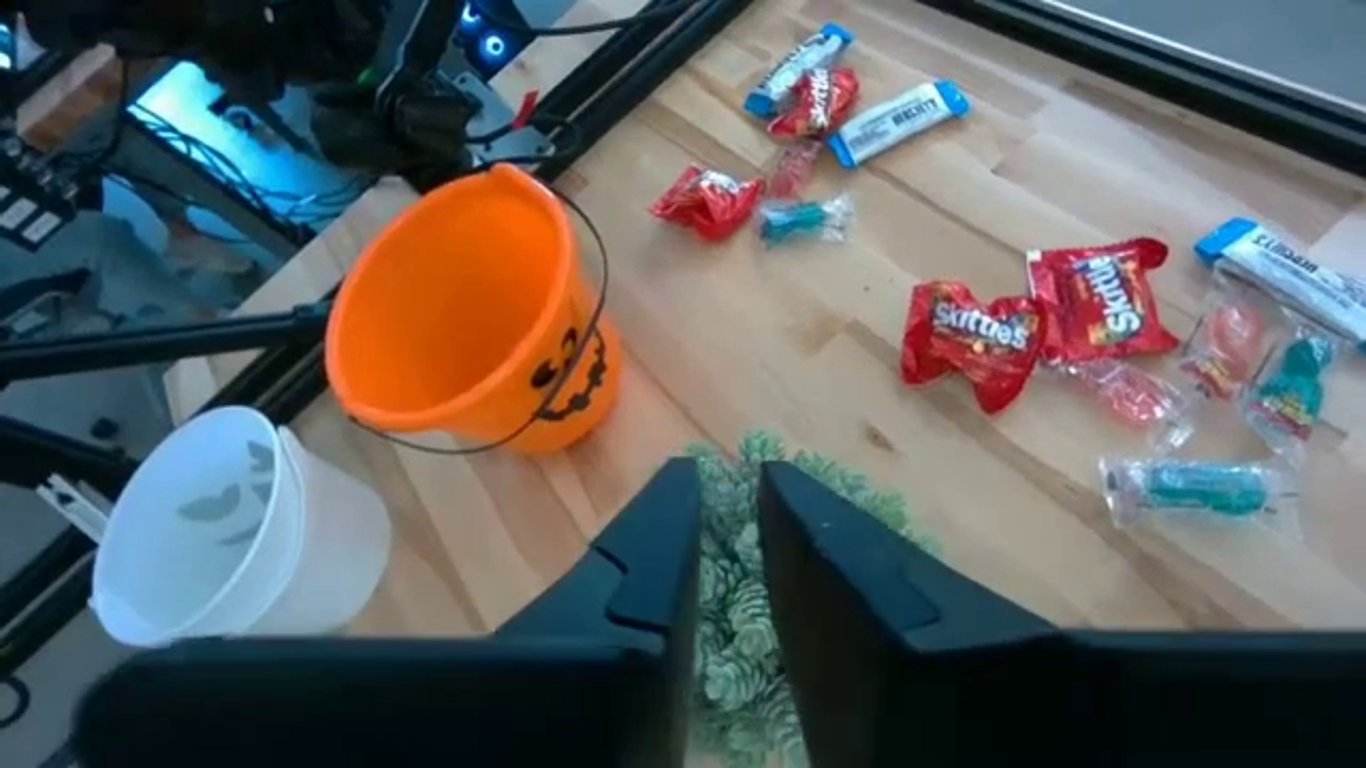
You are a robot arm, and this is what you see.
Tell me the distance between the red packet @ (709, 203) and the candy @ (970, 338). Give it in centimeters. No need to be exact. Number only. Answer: 21
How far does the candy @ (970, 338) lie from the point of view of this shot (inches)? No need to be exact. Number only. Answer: 15
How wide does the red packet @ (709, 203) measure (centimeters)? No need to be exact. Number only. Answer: 4
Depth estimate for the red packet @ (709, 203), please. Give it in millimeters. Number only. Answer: 495
